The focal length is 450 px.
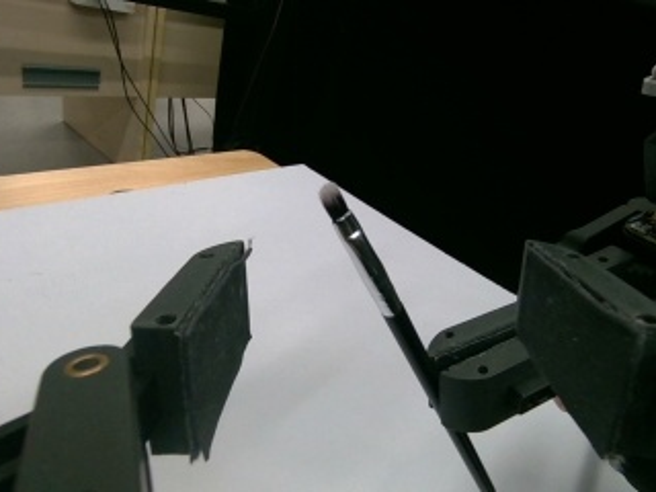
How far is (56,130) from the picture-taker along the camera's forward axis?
184.7cm

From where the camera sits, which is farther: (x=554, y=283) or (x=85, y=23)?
(x=85, y=23)

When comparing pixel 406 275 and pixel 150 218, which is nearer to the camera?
pixel 150 218

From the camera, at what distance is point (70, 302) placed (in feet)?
1.02

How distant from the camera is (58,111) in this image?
199.8 cm

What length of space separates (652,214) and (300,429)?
0.725ft

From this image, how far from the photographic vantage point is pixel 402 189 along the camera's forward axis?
133.8cm

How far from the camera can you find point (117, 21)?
4.450 feet

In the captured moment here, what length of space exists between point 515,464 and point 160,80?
1633 mm

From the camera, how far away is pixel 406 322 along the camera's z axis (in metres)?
0.12

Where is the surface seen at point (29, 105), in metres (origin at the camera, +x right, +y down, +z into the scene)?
(-1.307, -0.616, 1.970)

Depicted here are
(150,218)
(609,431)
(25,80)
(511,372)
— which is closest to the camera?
(609,431)

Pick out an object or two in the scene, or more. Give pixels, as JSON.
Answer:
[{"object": "brush", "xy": [376, 285]}]

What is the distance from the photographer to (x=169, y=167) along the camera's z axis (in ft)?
1.87

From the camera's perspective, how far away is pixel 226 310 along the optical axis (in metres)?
0.09

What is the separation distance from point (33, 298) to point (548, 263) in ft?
1.08

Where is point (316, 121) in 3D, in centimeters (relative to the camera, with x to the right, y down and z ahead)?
(-3.9, -43.1, 155.0)

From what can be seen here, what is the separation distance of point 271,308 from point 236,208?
0.16 m
